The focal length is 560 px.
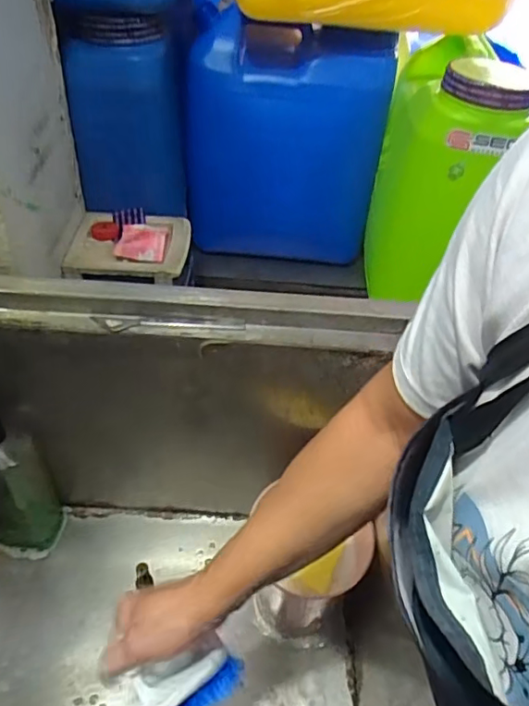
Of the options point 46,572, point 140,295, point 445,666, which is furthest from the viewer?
point 46,572

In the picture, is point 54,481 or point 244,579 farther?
point 54,481

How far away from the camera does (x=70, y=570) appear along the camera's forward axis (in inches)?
32.41

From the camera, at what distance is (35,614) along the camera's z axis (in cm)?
79.3

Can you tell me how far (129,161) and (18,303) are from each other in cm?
35.3

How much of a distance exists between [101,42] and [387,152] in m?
0.457

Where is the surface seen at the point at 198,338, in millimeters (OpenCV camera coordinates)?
(-72, -17, 618)

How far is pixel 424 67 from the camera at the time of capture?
90.1cm

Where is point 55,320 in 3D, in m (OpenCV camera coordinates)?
(-0.227, -0.038, 0.619)

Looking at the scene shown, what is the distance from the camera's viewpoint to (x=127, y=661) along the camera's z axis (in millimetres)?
471

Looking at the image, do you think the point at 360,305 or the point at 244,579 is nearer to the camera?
the point at 244,579

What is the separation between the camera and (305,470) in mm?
451

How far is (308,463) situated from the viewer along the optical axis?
45.2cm

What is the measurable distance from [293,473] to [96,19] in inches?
25.86

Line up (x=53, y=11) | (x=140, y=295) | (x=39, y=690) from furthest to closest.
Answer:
(x=39, y=690)
(x=53, y=11)
(x=140, y=295)

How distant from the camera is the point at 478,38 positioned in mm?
801

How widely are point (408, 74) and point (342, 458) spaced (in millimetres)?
750

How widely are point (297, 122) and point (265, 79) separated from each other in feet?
0.277

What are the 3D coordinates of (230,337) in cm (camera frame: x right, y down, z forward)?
(-3.7, -1.8, 61.7)

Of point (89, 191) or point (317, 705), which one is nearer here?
point (317, 705)

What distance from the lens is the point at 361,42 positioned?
0.803m

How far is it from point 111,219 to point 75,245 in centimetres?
7.7

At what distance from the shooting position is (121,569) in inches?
32.87
